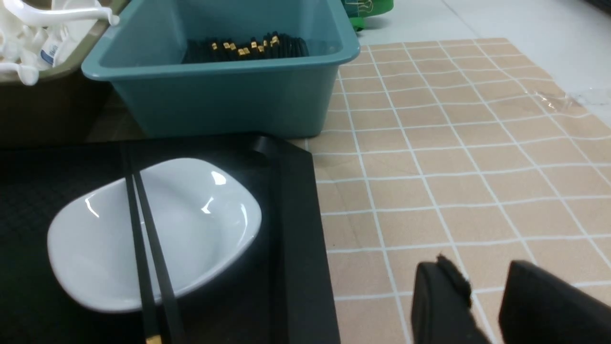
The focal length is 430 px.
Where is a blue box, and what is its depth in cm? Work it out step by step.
Position in the image: (215, 100)
Opposite edges: (82, 69), (337, 69)
Apparent size = 337 - 82 = 255 px
Actual size ~ 20.9 cm
Depth = focal length * actual size / apparent size = 430 * 20.9 / 255 = 35.2 cm
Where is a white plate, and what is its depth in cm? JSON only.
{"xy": [201, 224], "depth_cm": 33.0}
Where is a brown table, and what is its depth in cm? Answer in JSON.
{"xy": [453, 144], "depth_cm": 42.5}
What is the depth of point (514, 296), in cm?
10.6
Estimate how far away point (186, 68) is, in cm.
34.7
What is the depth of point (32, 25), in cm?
45.7
